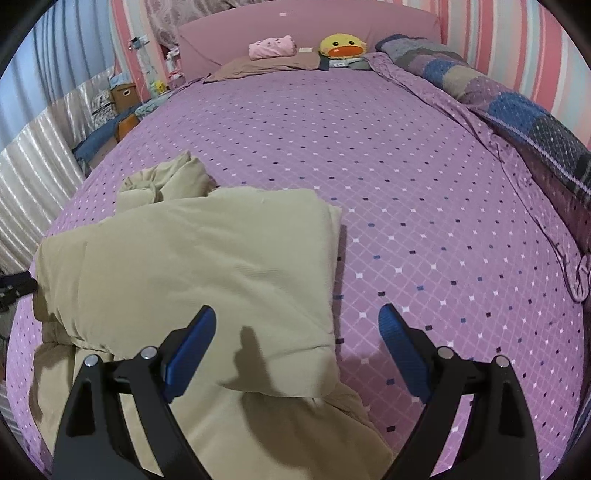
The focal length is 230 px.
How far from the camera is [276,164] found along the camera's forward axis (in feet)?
1.325

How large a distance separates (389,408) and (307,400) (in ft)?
0.282

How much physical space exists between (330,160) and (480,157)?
0.390 m

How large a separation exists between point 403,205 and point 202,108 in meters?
0.799

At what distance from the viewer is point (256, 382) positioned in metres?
0.142

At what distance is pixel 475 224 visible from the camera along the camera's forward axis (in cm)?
28.0

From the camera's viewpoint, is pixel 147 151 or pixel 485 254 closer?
pixel 485 254

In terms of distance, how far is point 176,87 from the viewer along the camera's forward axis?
1305 millimetres

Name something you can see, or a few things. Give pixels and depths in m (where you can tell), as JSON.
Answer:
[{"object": "patchwork blanket", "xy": [517, 107]}, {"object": "yellow duck plush", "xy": [342, 46]}, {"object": "brown pillow", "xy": [266, 63], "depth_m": 1.040}, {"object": "bedspread", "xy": [425, 222], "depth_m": 0.295}, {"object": "jacket", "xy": [200, 266]}, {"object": "pink roll", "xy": [273, 46]}]

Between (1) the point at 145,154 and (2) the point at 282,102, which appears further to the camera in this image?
(2) the point at 282,102

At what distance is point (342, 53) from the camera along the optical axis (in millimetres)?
995

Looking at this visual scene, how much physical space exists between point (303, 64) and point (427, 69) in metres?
0.699

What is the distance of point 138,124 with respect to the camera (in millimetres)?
799

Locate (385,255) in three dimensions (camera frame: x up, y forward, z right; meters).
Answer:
(-0.016, 0.270, 0.112)

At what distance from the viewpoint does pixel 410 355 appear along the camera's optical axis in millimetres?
74

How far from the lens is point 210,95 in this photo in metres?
0.822

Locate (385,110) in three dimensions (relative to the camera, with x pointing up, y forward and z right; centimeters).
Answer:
(38.9, 54.9, 26.1)

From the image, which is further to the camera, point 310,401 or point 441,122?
point 441,122
